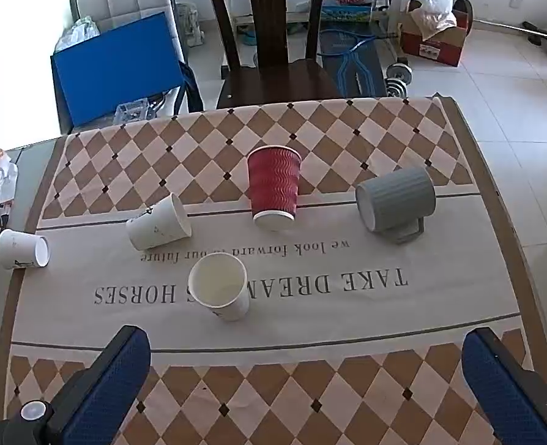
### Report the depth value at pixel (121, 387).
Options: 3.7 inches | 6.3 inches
3.7 inches

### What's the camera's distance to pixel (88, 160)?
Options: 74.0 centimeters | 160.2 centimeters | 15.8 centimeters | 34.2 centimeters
74.0 centimeters

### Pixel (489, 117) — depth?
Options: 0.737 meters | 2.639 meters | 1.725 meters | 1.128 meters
1.725 meters

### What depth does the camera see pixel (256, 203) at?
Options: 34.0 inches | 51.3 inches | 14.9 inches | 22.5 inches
22.5 inches

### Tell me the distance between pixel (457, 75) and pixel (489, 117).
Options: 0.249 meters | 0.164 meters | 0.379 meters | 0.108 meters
0.379 meters

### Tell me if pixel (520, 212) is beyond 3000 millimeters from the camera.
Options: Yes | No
No

